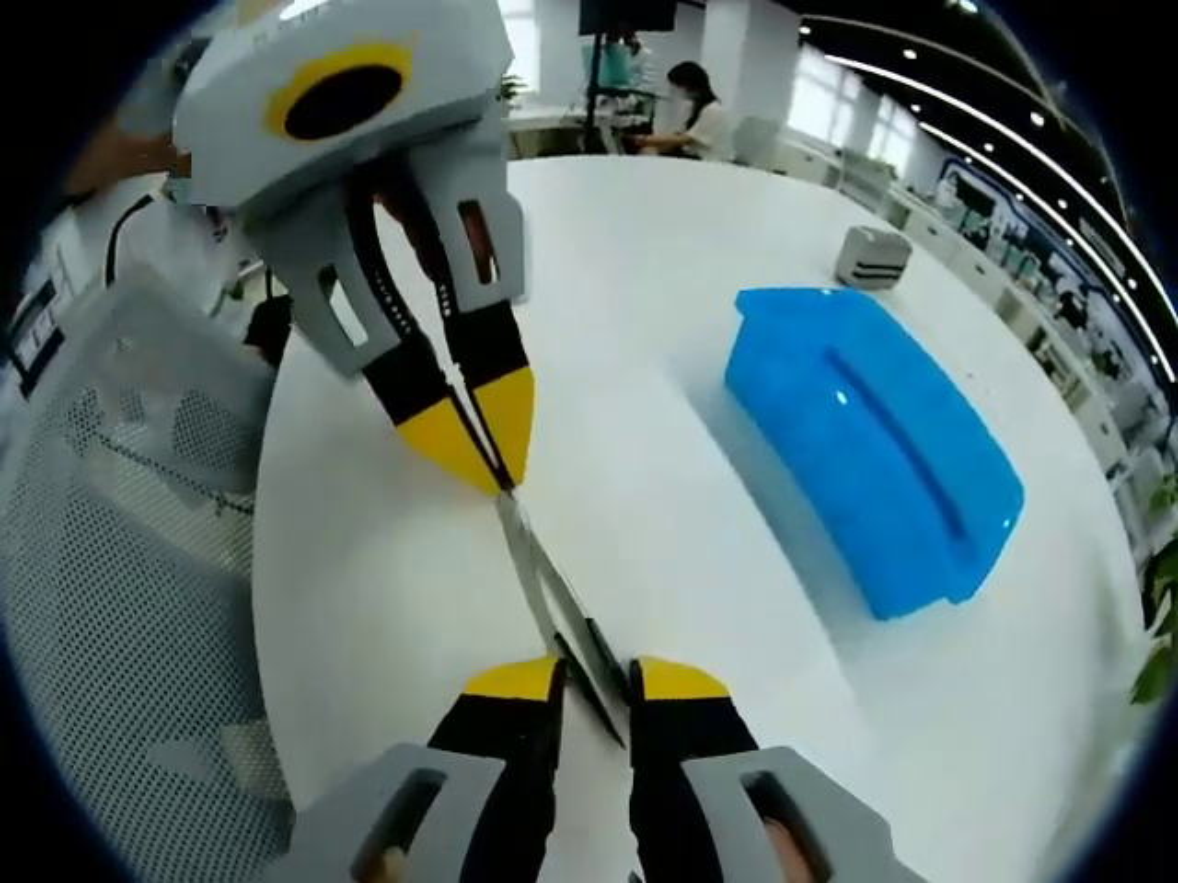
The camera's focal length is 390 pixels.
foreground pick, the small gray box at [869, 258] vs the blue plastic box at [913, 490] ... blue plastic box
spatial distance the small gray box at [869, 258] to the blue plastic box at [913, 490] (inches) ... 10.2
